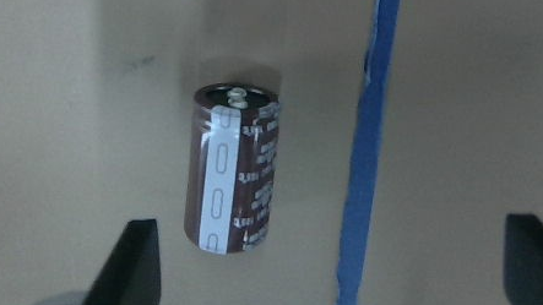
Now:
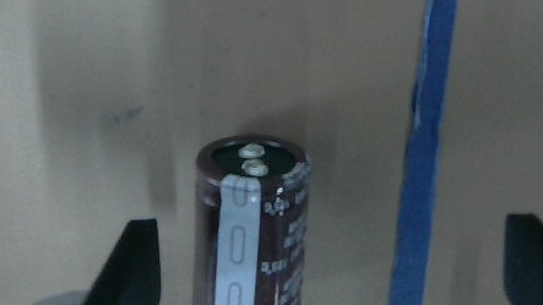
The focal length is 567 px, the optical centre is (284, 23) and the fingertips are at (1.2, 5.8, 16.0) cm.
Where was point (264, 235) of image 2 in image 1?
[242, 152]
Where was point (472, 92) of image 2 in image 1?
[411, 59]
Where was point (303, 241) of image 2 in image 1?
[273, 164]
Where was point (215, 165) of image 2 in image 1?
[207, 100]
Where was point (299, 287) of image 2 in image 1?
[269, 200]
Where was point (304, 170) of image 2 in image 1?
[275, 106]
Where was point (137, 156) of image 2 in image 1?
[149, 94]
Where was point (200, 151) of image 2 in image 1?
[197, 90]
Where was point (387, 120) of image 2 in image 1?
[344, 77]
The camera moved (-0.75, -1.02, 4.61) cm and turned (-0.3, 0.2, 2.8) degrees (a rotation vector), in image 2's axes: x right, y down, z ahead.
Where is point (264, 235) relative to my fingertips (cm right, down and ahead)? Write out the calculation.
In image 1: (242, 152)
Lens distortion: small
Without the rotation = (242, 152) rotated by (0.3, -0.2, -2.8) degrees = (246, 151)
Shift in y = 151 - 235 = -84 px
Pixels from centre = 151 - 23 = 128 px
Depth = (focal length * move down - pixels from centre * move ahead) / shift = (567 * (-1.02) - 128 * 4.61) / (-84) = (-578.34 - 590.08) / (-84) = -1168.42 / (-84) = 13.9 cm
Right of the camera = (x - centre x) * depth / focal length = (264 - 284) * 13.9 / 567 = -0.5 cm
Down from the camera = (y - centre y) * depth / focal length = (235 - 23) * 13.9 / 567 = 5.2 cm
From the fingertips = (right, down, depth) - fingertips = (-0.5, 5.2, 13.9) - (1.2, 5.8, 16.0) = (-1.7, -0.6, -2.1) cm
Between the fingers? yes
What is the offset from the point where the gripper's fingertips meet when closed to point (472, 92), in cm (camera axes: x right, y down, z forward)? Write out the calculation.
In image 1: (411, 59)
Lens distortion: small
Without the rotation = (411, 59) rotated by (0.3, -0.2, -2.8) degrees = (410, 50)
Shift in x = 410 - 472 = -62 px
Pixels from centre = 410 - 284 = 126 px
Depth = (focal length * move right - pixels from centre * move ahead) / shift = (567 * (-0.75) - 126 * 4.61) / (-62) = (-425.25 - 580.86) / (-62) = -1006.11 / (-62) = 16.2 cm
Right of the camera = (x - centre x) * depth / focal length = (472 - 284) * 16.2 / 567 = 5.4 cm
Down from the camera = (y - centre y) * depth / focal length = (92 - 23) * 16.2 / 567 = 2.0 cm
From the fingertips = (right, down, depth) - fingertips = (5.4, 2.0, 16.2) - (1.2, 5.8, 16.0) = (4.2, -3.8, 0.2) cm
Between the fingers? no
